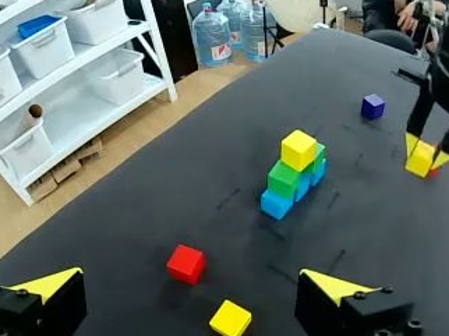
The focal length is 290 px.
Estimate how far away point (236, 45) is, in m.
2.027
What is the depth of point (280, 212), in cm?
33.9
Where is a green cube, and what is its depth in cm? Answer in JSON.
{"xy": [282, 177], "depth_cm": 32.1}
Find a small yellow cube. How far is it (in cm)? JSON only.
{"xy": [419, 163], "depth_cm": 28.1}
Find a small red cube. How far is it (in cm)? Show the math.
Pixel: (186, 264)
Edges: (171, 258), (202, 270)
Size in pixels = sqrt((202 - 171)^2 + (270 - 258)^2) = 33 px
Actual size ≈ 3.7 cm
Depth = focal length * actual size / size in pixels = 290 * 3.7 / 33 = 32.5 cm
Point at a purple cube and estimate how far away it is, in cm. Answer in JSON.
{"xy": [373, 105], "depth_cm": 41.6}
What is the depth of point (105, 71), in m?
1.658
